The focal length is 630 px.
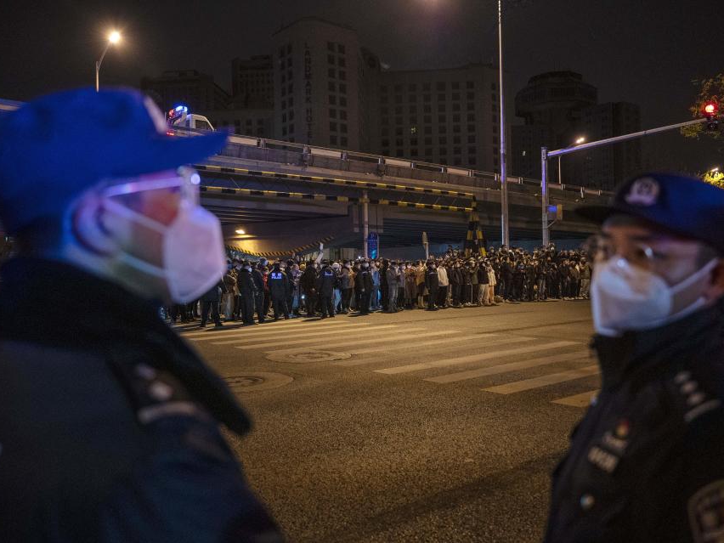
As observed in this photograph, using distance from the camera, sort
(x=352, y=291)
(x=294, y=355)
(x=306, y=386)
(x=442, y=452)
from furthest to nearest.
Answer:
1. (x=352, y=291)
2. (x=294, y=355)
3. (x=306, y=386)
4. (x=442, y=452)

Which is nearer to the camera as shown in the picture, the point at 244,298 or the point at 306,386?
the point at 306,386

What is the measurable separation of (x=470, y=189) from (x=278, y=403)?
123ft

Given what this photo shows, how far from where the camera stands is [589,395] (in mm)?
7522

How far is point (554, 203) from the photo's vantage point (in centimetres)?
4790

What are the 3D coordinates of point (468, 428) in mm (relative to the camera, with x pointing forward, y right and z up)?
(6096, 1042, -1535)

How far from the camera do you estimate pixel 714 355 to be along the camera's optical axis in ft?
4.86

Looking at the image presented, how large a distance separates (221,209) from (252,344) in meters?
27.2

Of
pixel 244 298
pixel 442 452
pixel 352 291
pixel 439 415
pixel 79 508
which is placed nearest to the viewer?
pixel 79 508

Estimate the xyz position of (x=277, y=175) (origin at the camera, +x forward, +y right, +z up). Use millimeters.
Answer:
(33096, -4458, 5067)

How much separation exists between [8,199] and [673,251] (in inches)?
65.2

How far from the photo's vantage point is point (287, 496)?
441cm

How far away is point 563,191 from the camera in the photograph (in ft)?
165

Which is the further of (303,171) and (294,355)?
(303,171)

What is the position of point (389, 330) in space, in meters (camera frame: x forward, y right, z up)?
(15.45, 0.68, -1.45)

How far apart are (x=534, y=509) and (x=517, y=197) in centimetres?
4476

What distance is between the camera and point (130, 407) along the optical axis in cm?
113

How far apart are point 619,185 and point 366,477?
342 centimetres

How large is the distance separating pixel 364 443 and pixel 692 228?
4.41 m

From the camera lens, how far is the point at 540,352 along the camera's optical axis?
11.2 m

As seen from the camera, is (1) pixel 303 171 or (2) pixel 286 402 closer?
(2) pixel 286 402

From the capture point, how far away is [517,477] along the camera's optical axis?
15.3 ft

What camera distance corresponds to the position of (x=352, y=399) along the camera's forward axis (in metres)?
7.43
